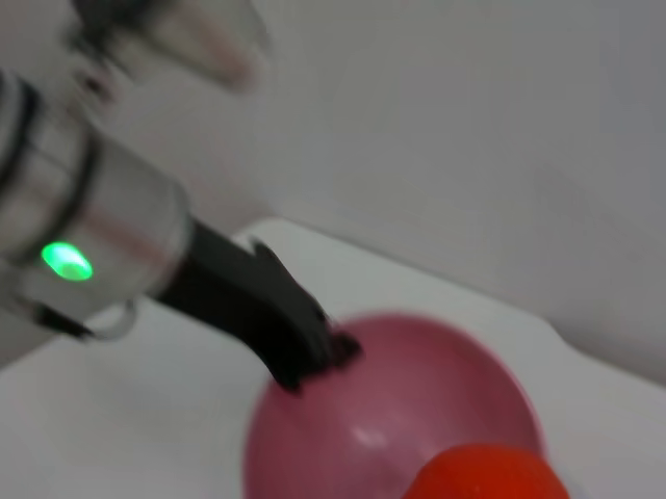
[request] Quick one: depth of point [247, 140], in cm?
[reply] 70.5 centimeters.
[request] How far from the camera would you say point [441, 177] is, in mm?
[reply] 537 millimeters.
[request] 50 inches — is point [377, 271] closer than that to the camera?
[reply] Yes.
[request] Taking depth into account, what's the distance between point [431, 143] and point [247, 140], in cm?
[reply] 25.6 centimeters.
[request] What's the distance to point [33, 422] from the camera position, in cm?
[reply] 52.4 centimeters.
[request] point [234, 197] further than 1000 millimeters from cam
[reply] No.
